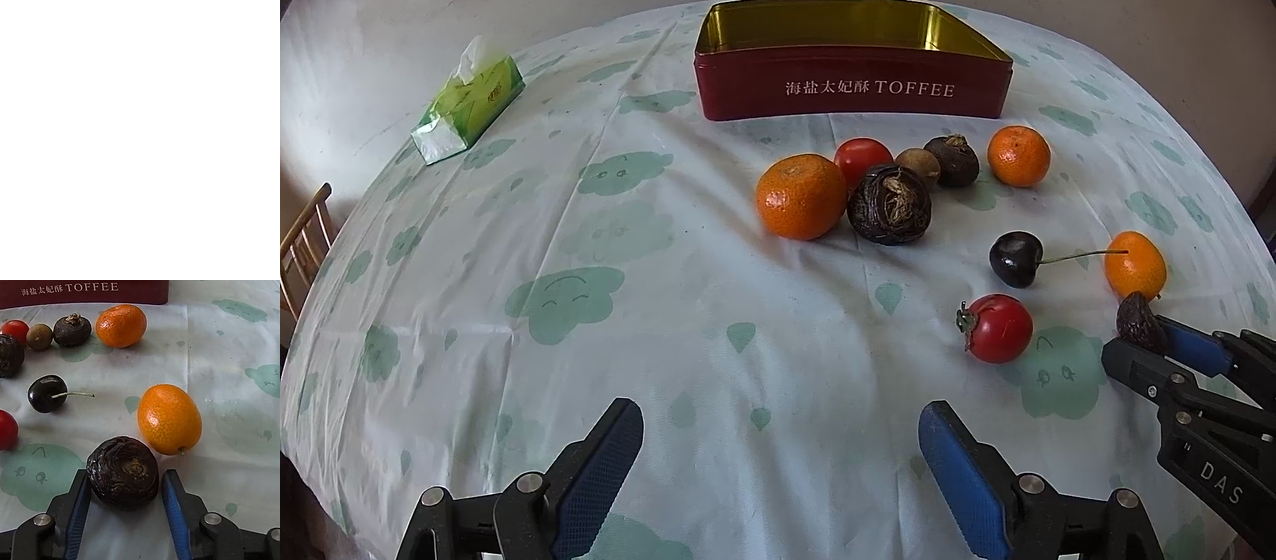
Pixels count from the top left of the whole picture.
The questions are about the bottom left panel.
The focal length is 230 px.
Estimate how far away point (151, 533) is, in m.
0.112
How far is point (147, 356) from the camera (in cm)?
18.6
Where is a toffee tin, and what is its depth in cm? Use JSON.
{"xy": [83, 288], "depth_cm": 22.7}
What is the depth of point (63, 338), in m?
0.186
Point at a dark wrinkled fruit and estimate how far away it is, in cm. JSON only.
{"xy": [122, 478], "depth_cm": 10.3}
